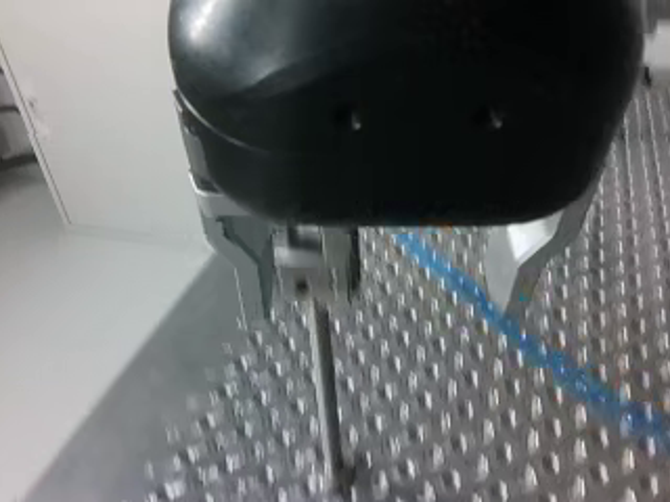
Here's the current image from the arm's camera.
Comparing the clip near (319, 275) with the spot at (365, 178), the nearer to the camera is the spot at (365, 178).
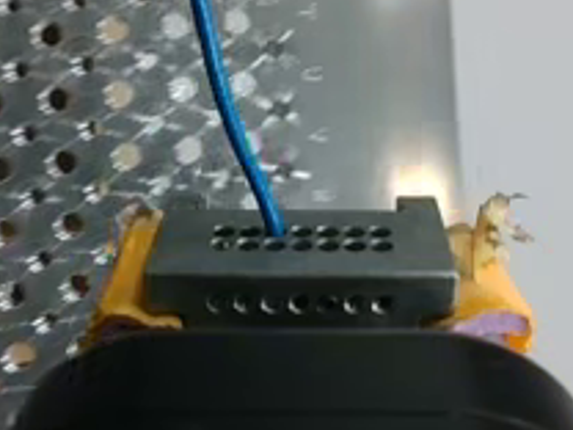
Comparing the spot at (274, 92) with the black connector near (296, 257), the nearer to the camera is the black connector near (296, 257).
